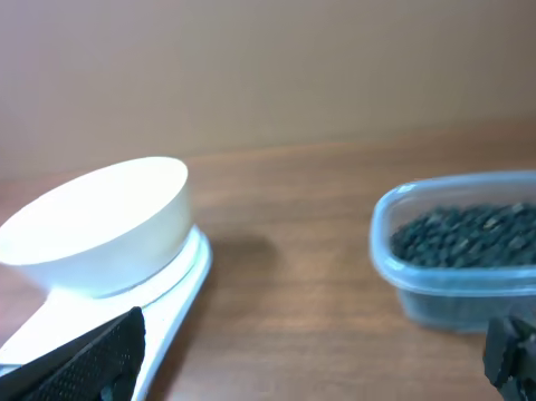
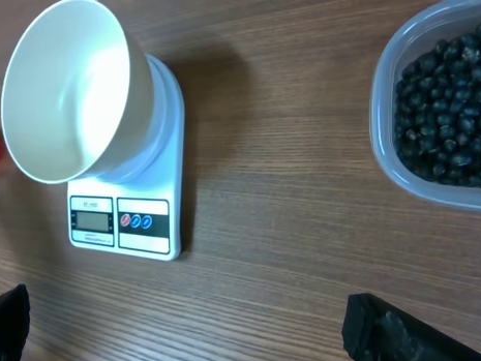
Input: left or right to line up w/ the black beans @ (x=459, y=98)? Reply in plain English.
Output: With the gripper as reference, the black beans @ (x=459, y=98) sit to the right.
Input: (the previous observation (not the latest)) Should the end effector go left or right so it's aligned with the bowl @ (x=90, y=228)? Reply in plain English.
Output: The bowl @ (x=90, y=228) lies to the gripper's left.
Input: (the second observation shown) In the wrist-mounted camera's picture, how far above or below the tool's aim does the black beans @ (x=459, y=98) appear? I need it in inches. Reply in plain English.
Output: For the arm to point straight at the black beans @ (x=459, y=98), its up/down shift in the gripper's own frame is 1.4 inches up.
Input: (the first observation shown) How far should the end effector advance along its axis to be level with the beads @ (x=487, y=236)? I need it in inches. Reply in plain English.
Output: The forward offset of the beads @ (x=487, y=236) from the gripper's fingertips along the approach axis is 6.7 inches.
